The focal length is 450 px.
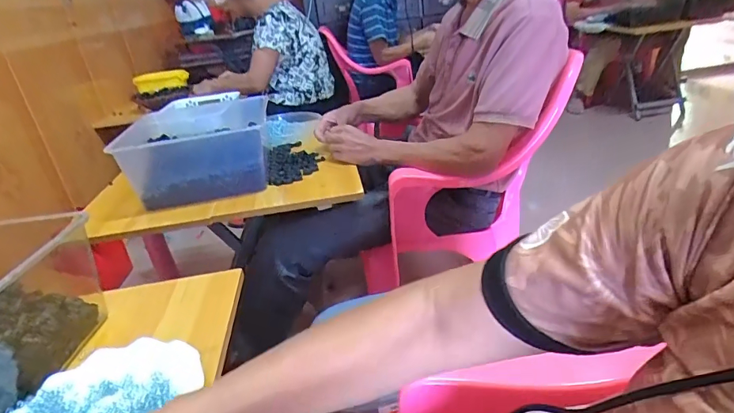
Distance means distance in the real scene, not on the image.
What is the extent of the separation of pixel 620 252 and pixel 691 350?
58 mm

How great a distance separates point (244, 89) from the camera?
1.791 meters

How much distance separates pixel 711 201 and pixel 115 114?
208.3 cm

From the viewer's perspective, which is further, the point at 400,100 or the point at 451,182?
the point at 400,100

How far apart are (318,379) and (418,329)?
3.26 inches

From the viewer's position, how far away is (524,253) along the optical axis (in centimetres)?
29.8

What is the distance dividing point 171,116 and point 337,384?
93.7cm

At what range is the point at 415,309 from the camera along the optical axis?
1.136ft

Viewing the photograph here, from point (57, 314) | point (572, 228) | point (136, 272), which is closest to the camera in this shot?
point (572, 228)

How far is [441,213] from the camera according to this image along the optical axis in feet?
3.456

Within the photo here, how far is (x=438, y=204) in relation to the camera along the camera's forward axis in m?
1.031

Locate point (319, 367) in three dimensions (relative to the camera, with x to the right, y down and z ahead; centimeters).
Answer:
(-3.4, 11.5, 32.2)

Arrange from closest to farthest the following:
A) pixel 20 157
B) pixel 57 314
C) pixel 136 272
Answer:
pixel 57 314 < pixel 20 157 < pixel 136 272

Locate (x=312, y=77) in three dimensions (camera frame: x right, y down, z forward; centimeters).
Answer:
(-20.9, -49.6, 173.0)

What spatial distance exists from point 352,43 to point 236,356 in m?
1.507

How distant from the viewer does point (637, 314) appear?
25.1 cm

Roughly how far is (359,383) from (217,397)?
10.1 centimetres

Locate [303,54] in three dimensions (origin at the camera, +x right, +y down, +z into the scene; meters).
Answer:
(-0.237, -0.566, 1.669)

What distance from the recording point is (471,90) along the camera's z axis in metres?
0.969

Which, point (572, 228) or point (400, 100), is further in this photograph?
point (400, 100)

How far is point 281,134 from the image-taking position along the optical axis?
121.8 centimetres

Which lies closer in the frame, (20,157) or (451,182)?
(451,182)

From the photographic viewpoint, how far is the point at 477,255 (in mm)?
1086
